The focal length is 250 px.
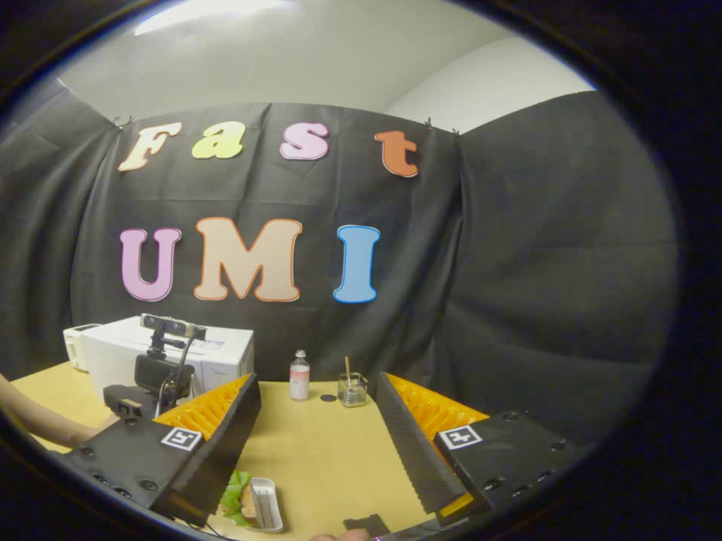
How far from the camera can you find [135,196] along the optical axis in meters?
0.545

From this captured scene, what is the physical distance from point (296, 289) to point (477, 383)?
747 mm

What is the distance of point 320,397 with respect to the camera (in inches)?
26.58

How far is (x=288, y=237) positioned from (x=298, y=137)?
49.6 cm

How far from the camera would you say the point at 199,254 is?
26.99 inches

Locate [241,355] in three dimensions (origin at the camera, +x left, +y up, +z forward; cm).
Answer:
(24.7, -20.7, 43.4)

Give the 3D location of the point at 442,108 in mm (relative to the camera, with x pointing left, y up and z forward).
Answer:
(-648, 1295, 1274)

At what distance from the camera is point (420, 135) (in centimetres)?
100.2

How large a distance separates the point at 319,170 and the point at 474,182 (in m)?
0.668

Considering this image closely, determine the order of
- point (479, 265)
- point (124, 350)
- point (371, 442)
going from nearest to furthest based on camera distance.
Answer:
point (124, 350) → point (371, 442) → point (479, 265)

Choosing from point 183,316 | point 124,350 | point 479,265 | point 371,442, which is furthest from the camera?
point 479,265

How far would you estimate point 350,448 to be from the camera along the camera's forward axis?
425mm

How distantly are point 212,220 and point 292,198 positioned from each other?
0.301m

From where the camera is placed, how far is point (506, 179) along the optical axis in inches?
29.85

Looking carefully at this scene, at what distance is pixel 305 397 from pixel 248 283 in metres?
0.463

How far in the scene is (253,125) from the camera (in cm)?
76.1

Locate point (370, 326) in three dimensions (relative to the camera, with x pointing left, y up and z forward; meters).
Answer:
(-0.038, -0.230, 0.856)

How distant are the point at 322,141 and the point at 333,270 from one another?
610 mm

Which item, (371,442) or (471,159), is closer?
(371,442)

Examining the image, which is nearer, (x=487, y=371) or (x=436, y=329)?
(x=487, y=371)

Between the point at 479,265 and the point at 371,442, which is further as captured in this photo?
the point at 479,265

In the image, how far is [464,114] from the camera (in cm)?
109.0

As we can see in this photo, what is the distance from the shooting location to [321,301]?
81.6 cm
